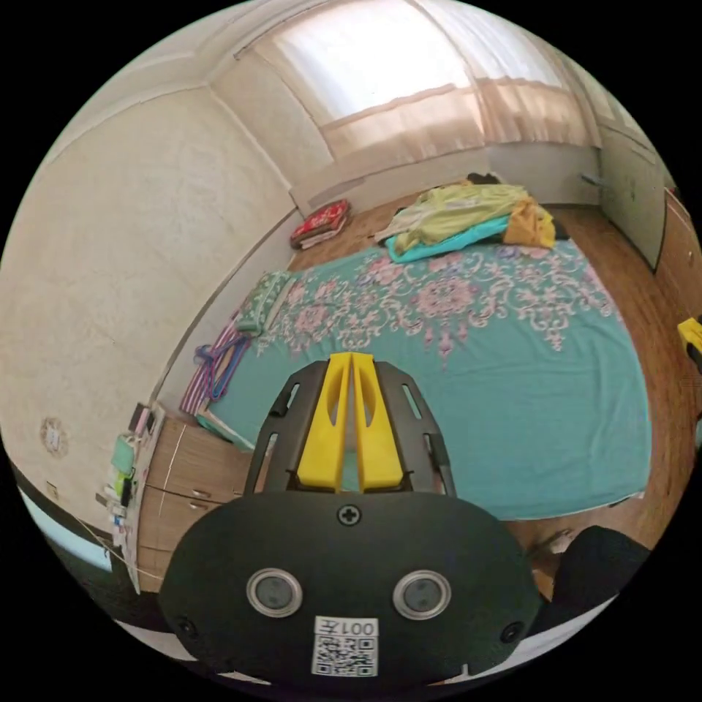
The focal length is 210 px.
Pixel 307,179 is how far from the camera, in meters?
The camera is 1.62 m from pixel 307,179.
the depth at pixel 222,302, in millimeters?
Depth: 1345 mm.
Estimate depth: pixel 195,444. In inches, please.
Around 35 in.
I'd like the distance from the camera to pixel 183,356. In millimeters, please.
Pixel 183,356 sits about 1139 mm away.
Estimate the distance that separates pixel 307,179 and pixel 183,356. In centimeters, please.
Around 200 cm, point to point.
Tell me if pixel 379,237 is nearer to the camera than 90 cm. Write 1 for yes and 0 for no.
0
